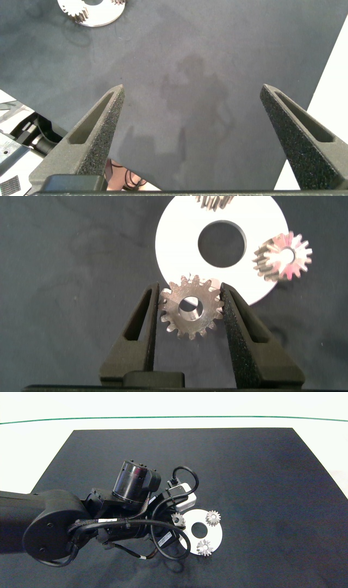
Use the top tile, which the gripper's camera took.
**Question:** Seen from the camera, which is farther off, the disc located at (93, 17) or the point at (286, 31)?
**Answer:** the point at (286, 31)

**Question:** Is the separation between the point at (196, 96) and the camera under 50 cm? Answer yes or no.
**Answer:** yes

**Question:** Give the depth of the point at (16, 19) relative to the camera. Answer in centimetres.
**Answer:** 35 cm

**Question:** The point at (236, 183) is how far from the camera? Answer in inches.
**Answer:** 15 in

